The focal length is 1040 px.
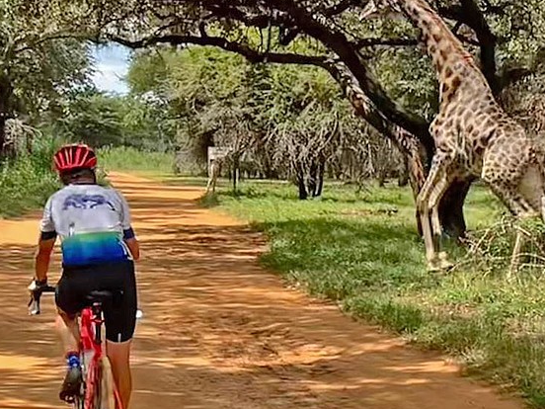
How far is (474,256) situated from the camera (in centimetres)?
1211

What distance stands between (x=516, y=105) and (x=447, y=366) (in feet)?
29.4

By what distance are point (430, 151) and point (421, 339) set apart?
7.90 m

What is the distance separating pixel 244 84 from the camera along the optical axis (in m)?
31.9

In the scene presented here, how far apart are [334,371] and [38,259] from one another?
10.5ft

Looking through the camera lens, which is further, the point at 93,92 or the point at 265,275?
the point at 93,92

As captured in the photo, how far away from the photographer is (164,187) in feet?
143

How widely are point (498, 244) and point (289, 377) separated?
5.27m

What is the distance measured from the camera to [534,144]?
1272 cm

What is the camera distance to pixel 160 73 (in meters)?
48.1

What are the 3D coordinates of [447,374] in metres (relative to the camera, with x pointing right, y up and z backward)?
(1.30, -1.26, -7.77)

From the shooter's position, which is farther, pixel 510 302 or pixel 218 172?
pixel 218 172

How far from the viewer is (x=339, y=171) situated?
3514 cm

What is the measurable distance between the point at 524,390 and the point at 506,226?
502 cm

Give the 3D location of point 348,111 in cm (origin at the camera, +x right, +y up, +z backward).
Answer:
(203, 251, -2803)

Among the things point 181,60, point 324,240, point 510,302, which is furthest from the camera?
point 181,60

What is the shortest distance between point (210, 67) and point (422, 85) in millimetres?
12706

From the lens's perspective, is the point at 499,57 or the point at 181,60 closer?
the point at 499,57

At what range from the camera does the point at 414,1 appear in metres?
13.9

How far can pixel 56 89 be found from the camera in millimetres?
37963

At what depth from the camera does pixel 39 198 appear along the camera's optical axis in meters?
28.9

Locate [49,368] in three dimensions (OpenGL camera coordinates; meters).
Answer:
(-1.70, -1.25, -7.88)

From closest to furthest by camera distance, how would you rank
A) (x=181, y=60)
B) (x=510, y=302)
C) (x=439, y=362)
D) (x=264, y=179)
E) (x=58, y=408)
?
(x=58, y=408) < (x=439, y=362) < (x=510, y=302) < (x=181, y=60) < (x=264, y=179)
